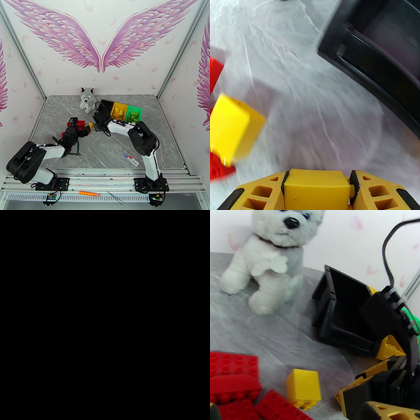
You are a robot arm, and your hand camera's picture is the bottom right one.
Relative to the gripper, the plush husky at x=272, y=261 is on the left.
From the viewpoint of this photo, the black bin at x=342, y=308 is three hundred eighty-five millimetres away.
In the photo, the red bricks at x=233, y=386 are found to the left of the gripper.
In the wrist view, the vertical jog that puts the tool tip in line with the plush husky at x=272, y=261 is seventy-four millimetres up.
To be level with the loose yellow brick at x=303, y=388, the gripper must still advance seventy-two millimetres.
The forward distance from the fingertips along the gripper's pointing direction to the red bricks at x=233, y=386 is fifty-three millimetres.
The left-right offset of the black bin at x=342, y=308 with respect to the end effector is one hundred twenty-six millimetres right.
